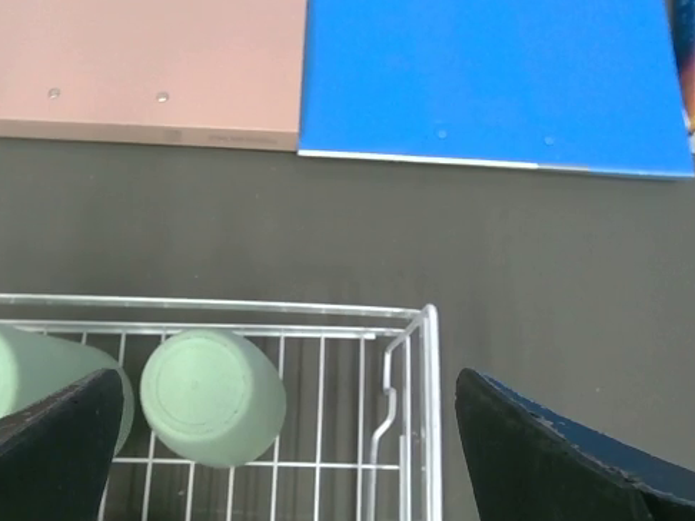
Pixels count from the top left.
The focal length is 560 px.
If the camera panned left, would the green cup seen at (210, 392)'s distance from the centre of the view grow?
No.
If I add a logo on one half, which half keeps it off the green cup, left or right?
Right.
